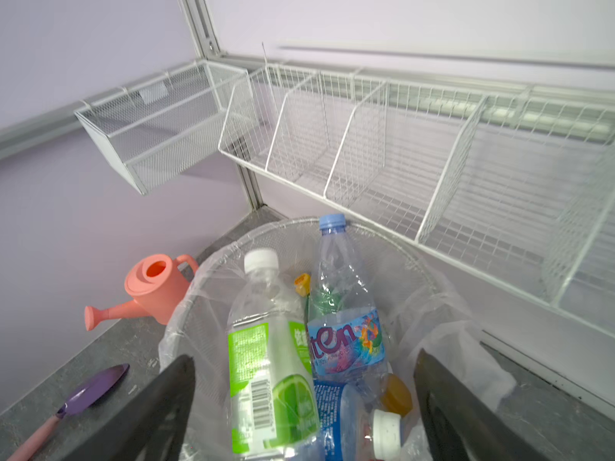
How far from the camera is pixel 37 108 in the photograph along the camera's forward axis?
40.6cm

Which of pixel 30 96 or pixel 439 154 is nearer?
pixel 439 154

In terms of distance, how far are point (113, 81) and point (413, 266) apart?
0.586 meters

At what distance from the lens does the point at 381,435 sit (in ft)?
0.664

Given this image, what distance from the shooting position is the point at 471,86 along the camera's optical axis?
28.0cm

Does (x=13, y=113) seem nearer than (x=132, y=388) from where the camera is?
Yes

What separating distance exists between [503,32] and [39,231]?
0.729 meters

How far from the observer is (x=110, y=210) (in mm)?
536

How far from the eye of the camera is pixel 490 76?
10.84 inches

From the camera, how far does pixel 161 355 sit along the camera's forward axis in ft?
0.797

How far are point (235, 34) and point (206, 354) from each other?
0.528 m

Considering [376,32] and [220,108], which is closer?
[376,32]

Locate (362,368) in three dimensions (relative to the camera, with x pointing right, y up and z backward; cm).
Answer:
(5.7, -13.5, -27.6)

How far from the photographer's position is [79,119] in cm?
43.2

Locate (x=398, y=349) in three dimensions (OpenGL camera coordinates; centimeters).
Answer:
(11.5, -14.0, -33.4)

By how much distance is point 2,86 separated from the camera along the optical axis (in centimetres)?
37.1

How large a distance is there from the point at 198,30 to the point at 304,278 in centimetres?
52.1
